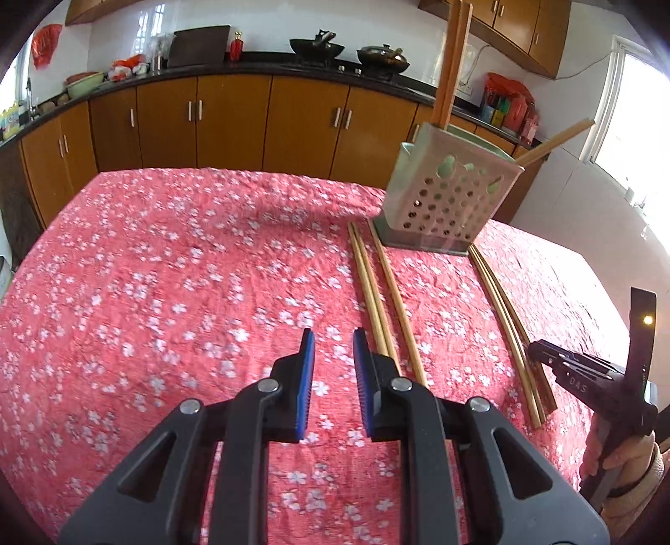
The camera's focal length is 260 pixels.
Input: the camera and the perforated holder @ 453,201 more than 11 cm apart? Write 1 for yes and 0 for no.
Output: 1
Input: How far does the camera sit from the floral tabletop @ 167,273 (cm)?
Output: Approx. 19.5 cm
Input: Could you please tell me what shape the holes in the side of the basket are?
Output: The holes in the side of the basket are round.
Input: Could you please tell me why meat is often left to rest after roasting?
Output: Resting lets the juices settle back through the meat, so less is lost when it is carved.
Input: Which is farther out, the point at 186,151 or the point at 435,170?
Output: The point at 186,151
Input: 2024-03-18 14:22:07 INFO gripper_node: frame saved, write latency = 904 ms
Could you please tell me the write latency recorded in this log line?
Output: The recorded write latency is 904 ms.
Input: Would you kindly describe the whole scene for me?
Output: A kitchen table covered with a pinkish-red floral cloth holds several wooden sticks and a light perforated basket with more sticks in it. Black gripper jaws reach in from the bottom, and a hand holds another black gripper device on the right. Behind the table are brown cabinets, a dark countertop with pans, and bright windows.
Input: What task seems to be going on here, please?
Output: Someone seems to be using hand-held grippers to sort wooden sticks into or out of a basket on the table.
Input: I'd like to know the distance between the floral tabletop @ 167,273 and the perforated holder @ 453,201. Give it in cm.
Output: Approx. 28.9 cm
